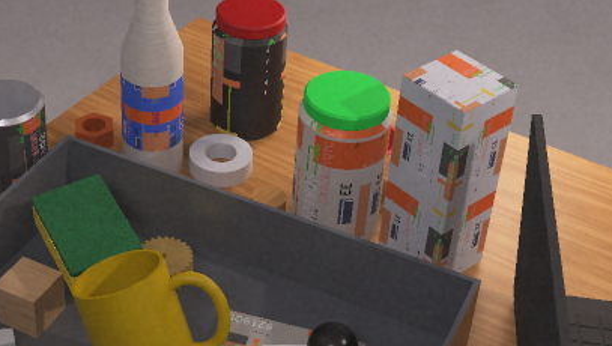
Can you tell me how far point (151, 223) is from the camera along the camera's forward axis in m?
1.040

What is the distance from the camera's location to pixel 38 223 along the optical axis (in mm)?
950

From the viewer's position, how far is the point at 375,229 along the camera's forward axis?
3.461ft

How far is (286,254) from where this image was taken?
0.987 m

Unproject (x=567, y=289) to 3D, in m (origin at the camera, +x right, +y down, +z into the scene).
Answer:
(0.235, 0.104, 1.026)

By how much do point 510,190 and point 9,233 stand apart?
0.493 meters

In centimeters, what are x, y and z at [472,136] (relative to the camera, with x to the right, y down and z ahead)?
(13.6, -3.0, 91.8)

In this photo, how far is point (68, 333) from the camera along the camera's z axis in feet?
3.060

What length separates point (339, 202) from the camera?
100.2 centimetres

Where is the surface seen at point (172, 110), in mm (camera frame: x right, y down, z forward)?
(-128, -59, 1057)

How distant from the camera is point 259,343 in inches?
36.52

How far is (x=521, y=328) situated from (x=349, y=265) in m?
0.150

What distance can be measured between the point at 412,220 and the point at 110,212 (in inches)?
10.40

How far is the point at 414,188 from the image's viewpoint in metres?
0.973

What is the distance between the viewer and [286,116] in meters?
1.208
